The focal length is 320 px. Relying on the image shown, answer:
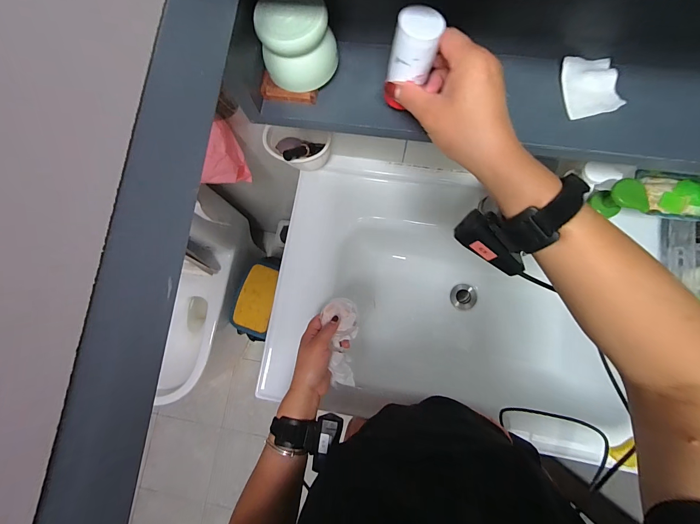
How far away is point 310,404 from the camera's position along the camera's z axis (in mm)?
473

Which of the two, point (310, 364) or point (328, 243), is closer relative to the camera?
point (310, 364)

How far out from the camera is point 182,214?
0.624 ft

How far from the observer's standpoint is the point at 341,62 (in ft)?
1.150

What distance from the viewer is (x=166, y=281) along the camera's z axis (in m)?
0.184

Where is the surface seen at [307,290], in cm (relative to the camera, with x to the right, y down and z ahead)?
(-9.3, 6.2, 70.2)

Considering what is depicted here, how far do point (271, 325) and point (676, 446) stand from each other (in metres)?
0.570

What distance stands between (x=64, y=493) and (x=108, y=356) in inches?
2.17

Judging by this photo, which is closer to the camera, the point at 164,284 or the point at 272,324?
the point at 164,284

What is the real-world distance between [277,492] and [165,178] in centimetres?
43.0

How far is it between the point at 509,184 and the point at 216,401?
5.268 feet

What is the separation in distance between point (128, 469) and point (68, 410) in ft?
0.210

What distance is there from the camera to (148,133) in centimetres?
15.7

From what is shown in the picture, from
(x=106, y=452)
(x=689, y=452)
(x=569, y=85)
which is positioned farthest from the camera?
(x=569, y=85)

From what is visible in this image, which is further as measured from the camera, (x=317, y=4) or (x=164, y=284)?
(x=317, y=4)

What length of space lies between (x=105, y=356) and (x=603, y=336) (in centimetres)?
33.8

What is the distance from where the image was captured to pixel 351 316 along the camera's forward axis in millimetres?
545

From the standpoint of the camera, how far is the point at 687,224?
0.557 m

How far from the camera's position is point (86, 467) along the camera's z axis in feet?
0.477

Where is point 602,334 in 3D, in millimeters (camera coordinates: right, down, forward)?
(205, 59, 264)

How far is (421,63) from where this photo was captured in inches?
10.76

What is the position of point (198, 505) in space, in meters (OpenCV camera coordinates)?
(-0.709, 1.136, 1.514)

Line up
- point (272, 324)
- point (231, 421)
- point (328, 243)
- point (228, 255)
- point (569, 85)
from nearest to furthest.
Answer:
point (569, 85) → point (272, 324) → point (328, 243) → point (228, 255) → point (231, 421)
